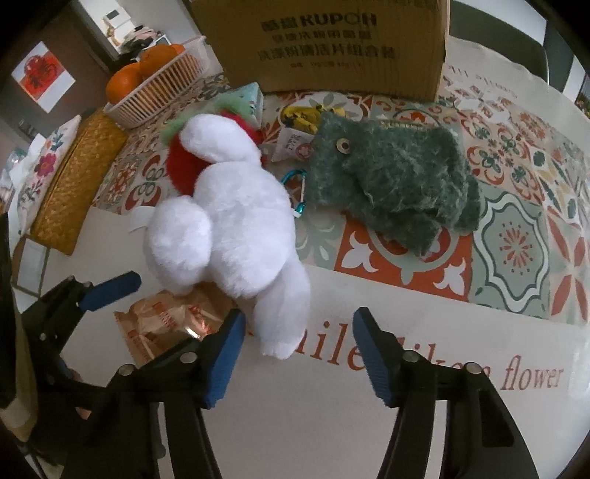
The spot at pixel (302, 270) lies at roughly 0.126 metres from the camera.
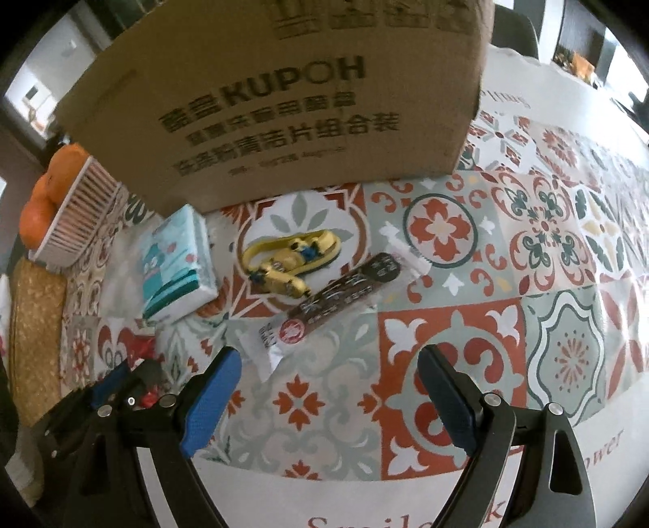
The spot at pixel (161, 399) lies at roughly 0.067 metres from the camera.
